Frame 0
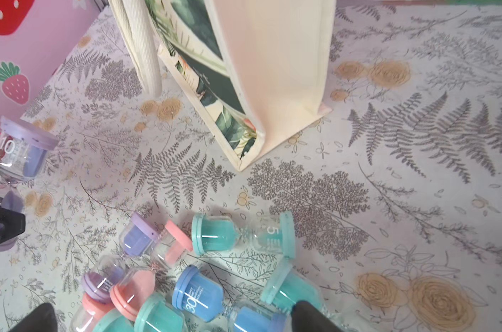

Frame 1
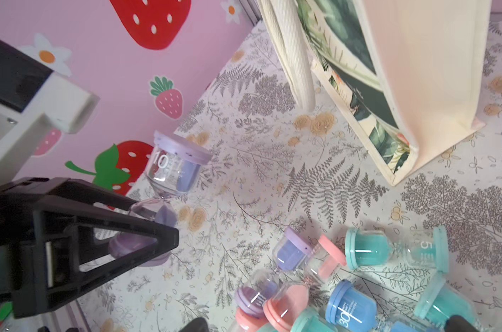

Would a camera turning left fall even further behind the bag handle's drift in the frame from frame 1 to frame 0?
No.
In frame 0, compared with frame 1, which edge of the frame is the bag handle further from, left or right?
Right.
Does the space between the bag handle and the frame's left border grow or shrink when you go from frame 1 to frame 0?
Shrink.
